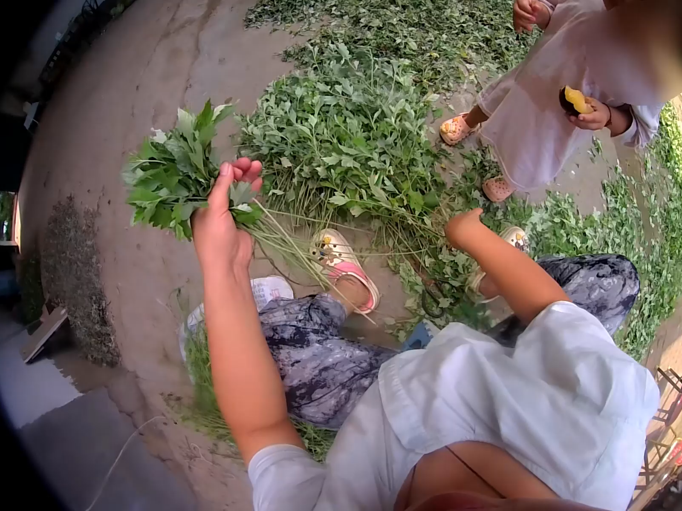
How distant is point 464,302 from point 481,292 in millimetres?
76

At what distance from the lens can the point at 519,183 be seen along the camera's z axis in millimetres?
447

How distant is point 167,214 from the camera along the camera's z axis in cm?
19.6

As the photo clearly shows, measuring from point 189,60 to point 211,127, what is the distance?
1.148 m

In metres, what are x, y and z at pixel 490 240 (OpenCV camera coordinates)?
(0.229, -0.023, 0.356)

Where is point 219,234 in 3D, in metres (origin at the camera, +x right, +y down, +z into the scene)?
(-0.114, -0.019, 0.225)

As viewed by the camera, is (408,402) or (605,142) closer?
(408,402)

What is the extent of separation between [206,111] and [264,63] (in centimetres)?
81.9

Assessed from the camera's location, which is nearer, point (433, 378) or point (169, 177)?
point (169, 177)

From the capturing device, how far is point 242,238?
25.3cm

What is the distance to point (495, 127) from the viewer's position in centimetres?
41.1

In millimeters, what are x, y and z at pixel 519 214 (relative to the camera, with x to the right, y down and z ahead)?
(546, -126, 661)

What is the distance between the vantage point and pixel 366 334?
0.757 metres

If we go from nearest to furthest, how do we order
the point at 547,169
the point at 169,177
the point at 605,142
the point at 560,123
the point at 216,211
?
the point at 169,177, the point at 216,211, the point at 560,123, the point at 547,169, the point at 605,142

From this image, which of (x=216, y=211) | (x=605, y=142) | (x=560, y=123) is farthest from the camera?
(x=605, y=142)

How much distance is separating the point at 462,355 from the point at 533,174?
39.5 cm

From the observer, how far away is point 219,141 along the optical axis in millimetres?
794

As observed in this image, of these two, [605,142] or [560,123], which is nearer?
[560,123]

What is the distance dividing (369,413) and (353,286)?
39.8 centimetres

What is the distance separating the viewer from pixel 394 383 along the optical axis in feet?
0.860

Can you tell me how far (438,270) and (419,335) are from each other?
0.195 m

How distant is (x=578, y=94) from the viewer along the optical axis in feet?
0.552

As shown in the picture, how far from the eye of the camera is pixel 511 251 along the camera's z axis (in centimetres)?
32.6
